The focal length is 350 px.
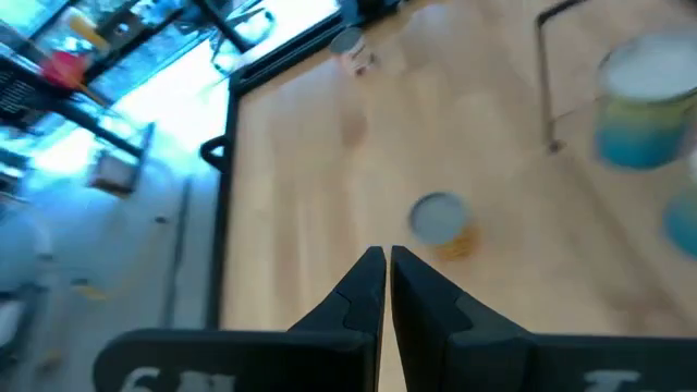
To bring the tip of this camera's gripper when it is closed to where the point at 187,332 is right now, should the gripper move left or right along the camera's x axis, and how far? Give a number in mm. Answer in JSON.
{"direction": "left", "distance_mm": 27}

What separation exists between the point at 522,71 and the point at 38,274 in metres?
3.76

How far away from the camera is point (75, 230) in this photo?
291.5cm

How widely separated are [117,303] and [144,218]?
0.60 meters

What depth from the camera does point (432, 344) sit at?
65mm

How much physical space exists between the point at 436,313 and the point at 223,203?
0.65 m

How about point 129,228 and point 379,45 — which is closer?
point 379,45

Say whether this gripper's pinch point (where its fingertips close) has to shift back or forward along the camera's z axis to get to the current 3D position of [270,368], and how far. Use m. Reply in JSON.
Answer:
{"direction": "back", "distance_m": 0.074}

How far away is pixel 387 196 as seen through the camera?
499 mm

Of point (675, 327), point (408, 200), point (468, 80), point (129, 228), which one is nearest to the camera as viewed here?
point (675, 327)

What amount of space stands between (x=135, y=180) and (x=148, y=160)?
0.19 meters

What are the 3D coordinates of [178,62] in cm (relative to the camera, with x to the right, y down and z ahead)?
(-166.4, -131.3, 335.0)

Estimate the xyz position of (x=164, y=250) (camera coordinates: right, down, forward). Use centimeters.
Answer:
(-117.0, 32.2, 219.6)

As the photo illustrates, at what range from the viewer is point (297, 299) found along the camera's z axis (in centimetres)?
48.9

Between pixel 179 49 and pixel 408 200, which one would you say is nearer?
pixel 408 200

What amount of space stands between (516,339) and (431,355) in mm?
31

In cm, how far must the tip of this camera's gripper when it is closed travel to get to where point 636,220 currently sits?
30.9

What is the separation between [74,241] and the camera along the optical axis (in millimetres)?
2832

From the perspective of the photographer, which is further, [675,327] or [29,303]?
[29,303]

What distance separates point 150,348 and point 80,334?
2.90 meters

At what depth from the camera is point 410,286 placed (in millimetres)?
79

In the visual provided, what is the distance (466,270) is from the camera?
0.40m

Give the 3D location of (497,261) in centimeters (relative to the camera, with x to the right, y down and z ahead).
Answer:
(16.0, 6.8, 38.6)

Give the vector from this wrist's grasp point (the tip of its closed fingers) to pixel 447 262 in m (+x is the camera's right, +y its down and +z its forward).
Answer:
(0.101, 0.055, 0.303)

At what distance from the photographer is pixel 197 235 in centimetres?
210.9

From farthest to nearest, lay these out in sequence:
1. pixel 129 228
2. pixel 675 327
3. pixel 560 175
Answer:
pixel 129 228
pixel 560 175
pixel 675 327

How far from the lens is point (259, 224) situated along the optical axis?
59.7cm
